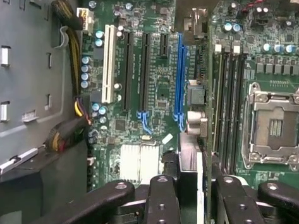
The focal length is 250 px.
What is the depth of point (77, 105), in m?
0.261
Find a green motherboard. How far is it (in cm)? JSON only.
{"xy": [158, 79], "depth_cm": 28.8}
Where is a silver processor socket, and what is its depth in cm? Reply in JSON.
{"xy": [276, 130], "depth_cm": 29.1}
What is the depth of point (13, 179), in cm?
16.3
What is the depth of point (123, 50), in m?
0.286
